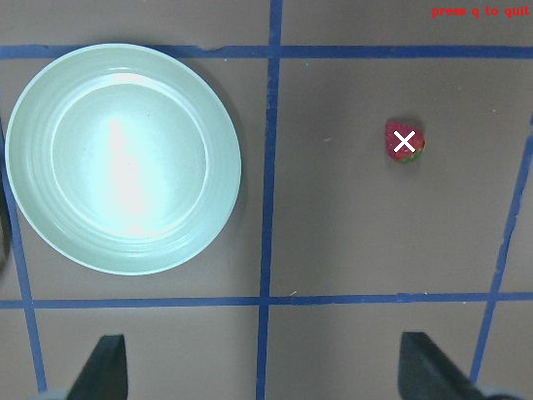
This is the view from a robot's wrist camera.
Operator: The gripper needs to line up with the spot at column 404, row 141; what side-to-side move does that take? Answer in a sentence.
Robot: Taken left-right from the claw, the spot at column 404, row 141 is located 13.0 cm to the right.
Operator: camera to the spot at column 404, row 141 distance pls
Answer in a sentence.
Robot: The scene depth at the spot at column 404, row 141 is 38.4 cm.
